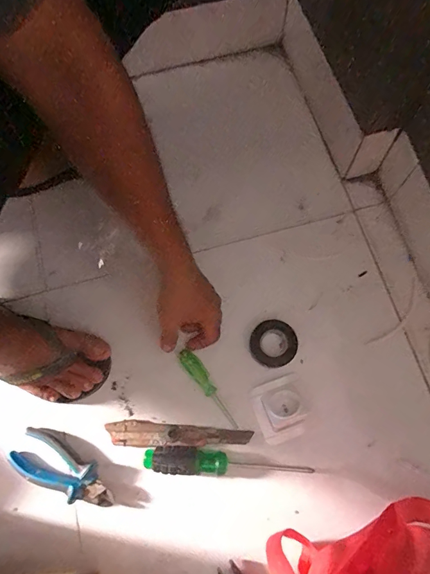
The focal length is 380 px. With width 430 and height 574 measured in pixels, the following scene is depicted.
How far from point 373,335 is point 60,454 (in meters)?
0.455

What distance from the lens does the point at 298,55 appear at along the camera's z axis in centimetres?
65.8

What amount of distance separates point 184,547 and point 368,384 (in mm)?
319

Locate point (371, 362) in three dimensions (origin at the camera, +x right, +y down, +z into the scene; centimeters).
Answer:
(22.1, 10.7, 53.6)

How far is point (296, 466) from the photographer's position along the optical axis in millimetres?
486

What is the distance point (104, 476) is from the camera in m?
0.494

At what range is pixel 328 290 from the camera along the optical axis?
0.567m

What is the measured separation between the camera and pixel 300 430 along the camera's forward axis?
1.650 feet

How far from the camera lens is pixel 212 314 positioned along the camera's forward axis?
0.507 m

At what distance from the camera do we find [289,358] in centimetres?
52.1

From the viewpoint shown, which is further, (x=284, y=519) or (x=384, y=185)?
(x=384, y=185)

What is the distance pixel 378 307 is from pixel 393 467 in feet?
0.705

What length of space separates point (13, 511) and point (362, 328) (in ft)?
1.708

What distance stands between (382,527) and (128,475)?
0.305 m

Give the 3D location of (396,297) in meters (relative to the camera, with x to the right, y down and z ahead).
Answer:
(0.267, 0.015, 0.562)

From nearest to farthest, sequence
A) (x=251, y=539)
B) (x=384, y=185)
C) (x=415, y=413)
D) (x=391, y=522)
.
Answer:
(x=391, y=522) < (x=251, y=539) < (x=415, y=413) < (x=384, y=185)

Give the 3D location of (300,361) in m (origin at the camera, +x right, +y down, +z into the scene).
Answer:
(0.120, 0.105, 0.535)

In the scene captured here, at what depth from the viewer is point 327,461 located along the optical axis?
1.599 feet

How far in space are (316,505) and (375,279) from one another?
32.2 centimetres

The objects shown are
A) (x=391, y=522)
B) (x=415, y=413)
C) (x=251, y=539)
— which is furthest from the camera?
(x=415, y=413)

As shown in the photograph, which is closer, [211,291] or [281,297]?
[211,291]

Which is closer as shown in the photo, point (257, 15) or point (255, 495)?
point (255, 495)

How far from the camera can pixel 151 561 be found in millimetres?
468
